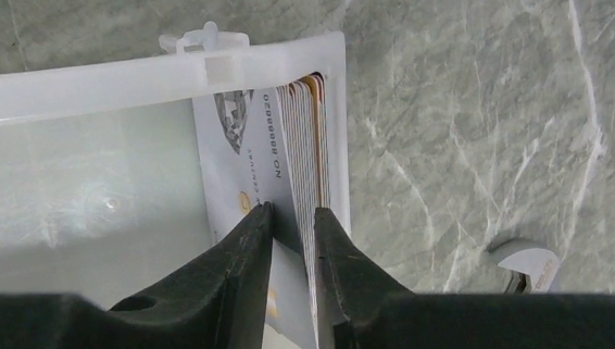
[request] Depth estimate for the thin flat plastic credit cards located at 305,132, please. Report lengths in centimeters. Roughly is fine. Say it as you would aloud.
[reply] thirteen centimetres
[request] What is the depth value of the white translucent plastic open-fronted bin located at 58,99, in centimeters? Roughly is fine. Say it as you would aloud.
[reply] nine centimetres
[request] What's the depth to pixel 573,55, in centimeters? Roughly is fine. Say it as you would aloud.
[reply] twenty-five centimetres
[request] Based on this photo, what's the distance between the thin flat plastic credit cards located at 305,132 and the white translucent plastic open-fronted bin located at 58,99, in centimeters? Roughly is fine. Say it as you would aloud.
[reply] six centimetres
[request] Which is nearer to the camera, would you say: pixel 305,19 or pixel 74,88?
[reply] pixel 74,88
